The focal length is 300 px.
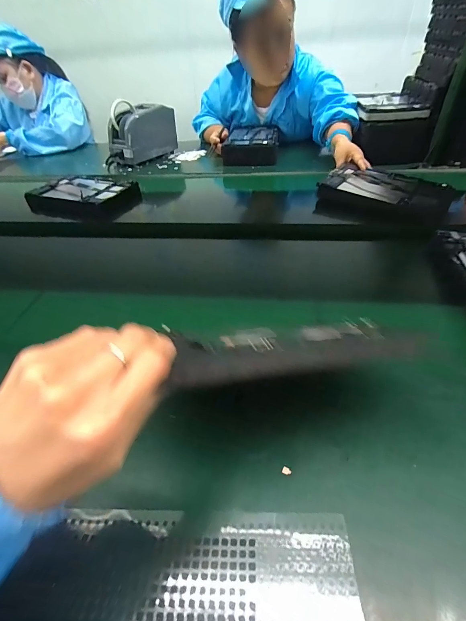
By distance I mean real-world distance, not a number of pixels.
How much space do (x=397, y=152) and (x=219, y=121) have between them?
1.985 ft

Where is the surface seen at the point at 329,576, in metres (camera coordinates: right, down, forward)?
(0.069, 0.191, 0.218)

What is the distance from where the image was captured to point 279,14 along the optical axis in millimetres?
780

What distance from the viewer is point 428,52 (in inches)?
32.72

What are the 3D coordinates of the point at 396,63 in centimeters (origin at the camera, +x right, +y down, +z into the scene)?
(86.9, -131.3, 161.4)

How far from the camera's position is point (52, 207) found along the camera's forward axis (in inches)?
30.76

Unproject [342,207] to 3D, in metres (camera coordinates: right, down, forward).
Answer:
(0.251, -0.236, 0.700)

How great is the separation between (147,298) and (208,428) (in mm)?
416

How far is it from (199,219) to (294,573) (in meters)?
1.174

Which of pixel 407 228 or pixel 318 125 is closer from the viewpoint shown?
pixel 407 228

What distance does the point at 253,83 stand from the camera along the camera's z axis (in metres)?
0.961

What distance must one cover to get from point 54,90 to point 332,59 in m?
1.422

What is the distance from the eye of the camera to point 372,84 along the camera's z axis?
66.28 inches

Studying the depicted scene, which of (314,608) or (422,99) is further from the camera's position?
(422,99)

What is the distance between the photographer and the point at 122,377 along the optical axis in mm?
136

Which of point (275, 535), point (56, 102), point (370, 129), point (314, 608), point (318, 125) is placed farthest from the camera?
point (56, 102)

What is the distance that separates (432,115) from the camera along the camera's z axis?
2.491 feet

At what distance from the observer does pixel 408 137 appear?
30.33 inches

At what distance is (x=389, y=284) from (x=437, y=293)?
56.0cm

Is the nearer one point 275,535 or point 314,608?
point 314,608

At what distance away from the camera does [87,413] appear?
0.121m

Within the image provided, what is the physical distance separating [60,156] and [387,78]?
172.4 cm

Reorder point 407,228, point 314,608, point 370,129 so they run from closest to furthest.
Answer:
point 314,608 < point 407,228 < point 370,129
